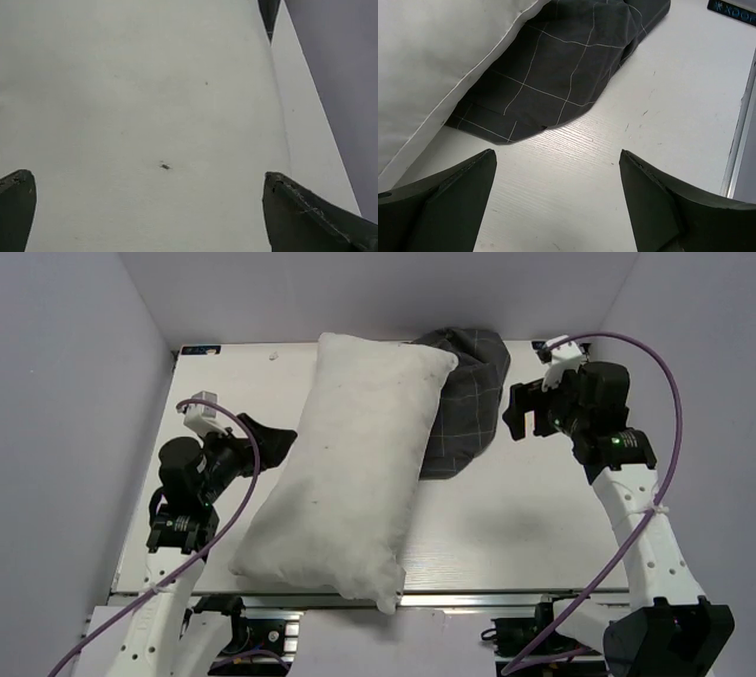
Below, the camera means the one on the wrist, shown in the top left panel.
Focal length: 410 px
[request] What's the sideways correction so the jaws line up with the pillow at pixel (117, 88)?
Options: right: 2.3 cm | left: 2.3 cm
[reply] left: 2.3 cm
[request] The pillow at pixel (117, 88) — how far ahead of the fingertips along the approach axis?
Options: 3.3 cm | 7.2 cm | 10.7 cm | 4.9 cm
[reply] 10.7 cm
